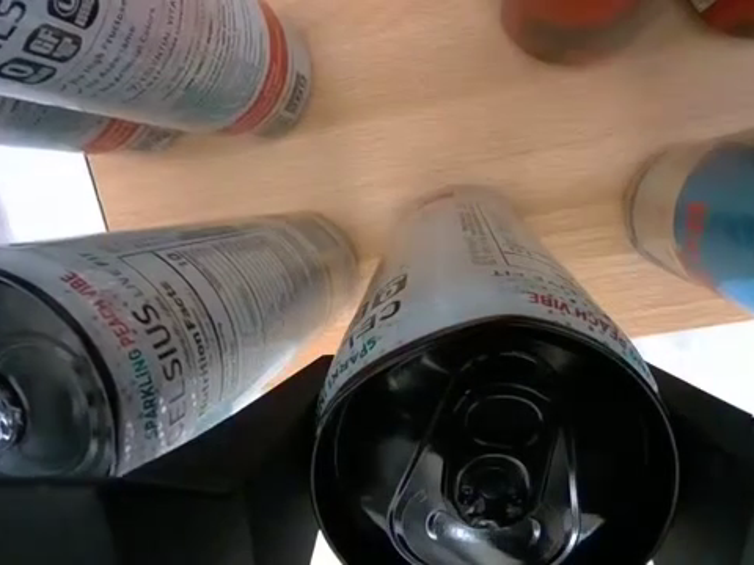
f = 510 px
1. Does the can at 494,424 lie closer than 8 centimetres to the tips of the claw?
yes
